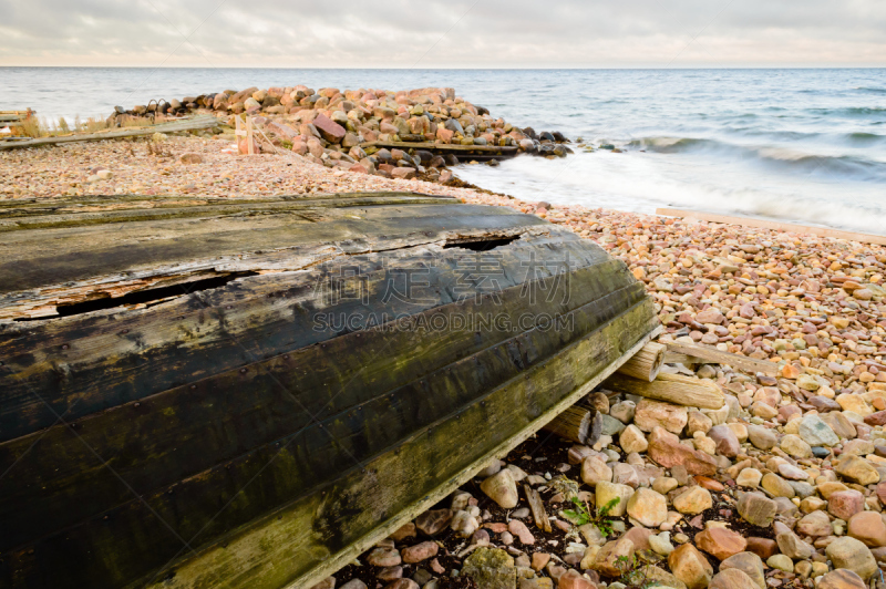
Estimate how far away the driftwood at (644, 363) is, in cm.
318.0
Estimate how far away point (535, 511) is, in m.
2.354
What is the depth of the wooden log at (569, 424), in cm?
278.1
